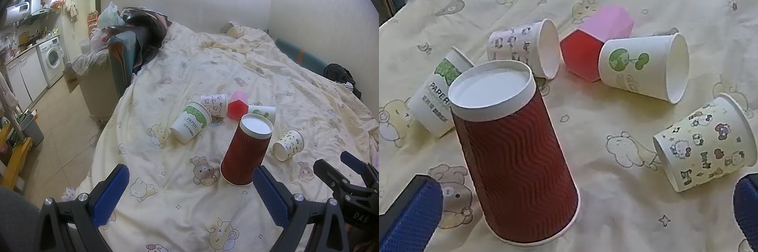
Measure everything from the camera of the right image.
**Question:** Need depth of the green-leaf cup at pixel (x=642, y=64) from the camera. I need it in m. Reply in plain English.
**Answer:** The green-leaf cup at pixel (x=642, y=64) is at a depth of 0.346 m.

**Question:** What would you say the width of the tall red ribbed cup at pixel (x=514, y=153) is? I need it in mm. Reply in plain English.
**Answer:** The tall red ribbed cup at pixel (x=514, y=153) is roughly 67 mm across.

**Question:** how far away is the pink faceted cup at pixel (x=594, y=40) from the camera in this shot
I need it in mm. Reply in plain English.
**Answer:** The z-distance from the camera to the pink faceted cup at pixel (x=594, y=40) is 390 mm.

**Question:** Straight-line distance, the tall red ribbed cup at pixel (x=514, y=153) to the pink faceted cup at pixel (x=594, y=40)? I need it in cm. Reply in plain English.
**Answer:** The Euclidean distance from the tall red ribbed cup at pixel (x=514, y=153) to the pink faceted cup at pixel (x=594, y=40) measures 19.8 cm.

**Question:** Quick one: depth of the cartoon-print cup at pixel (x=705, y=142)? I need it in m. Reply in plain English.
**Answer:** The z-distance from the camera to the cartoon-print cup at pixel (x=705, y=142) is 0.262 m.

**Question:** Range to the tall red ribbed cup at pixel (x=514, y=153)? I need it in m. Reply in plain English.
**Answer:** The tall red ribbed cup at pixel (x=514, y=153) sits 0.222 m from the camera.

